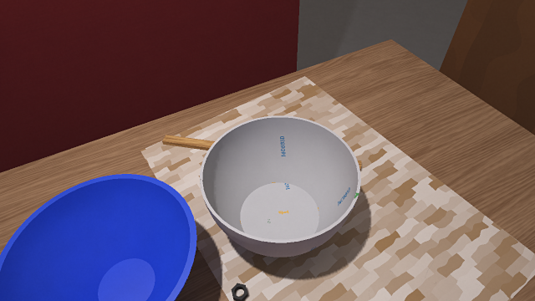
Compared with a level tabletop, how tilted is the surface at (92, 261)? Approx. 50 deg
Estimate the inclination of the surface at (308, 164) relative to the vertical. Approx. 26 deg
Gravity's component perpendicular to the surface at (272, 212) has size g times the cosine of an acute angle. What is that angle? Approx. 0 deg
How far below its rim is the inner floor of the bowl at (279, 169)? Approx. 0.072m
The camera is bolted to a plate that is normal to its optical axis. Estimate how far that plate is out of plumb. Approx. 48 deg
